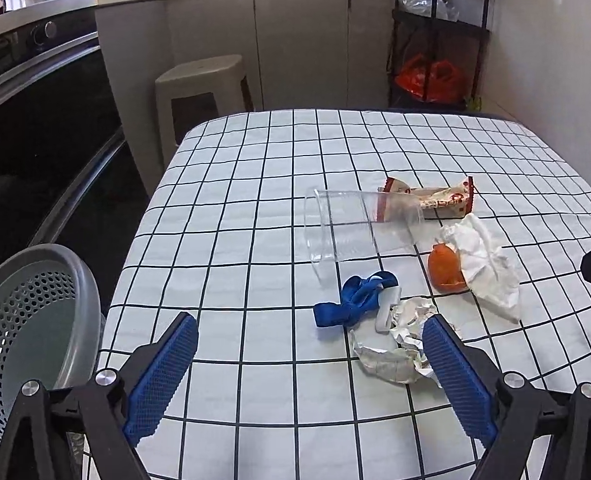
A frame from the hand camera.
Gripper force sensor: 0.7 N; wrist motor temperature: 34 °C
Estimate the distance between the camera and point x=351, y=34. (in metres)
Answer: Roughly 0.944 m
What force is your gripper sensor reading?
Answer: The gripper force sensor reads 0.7 N.
Next, the distance between the checked table located at x=262, y=180 and point x=501, y=96. (in metres)
Answer: Roughly 0.769 m
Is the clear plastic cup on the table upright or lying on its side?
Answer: The clear plastic cup is lying on its side.
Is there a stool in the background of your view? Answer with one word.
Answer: Yes
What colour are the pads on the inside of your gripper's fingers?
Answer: Dark blue
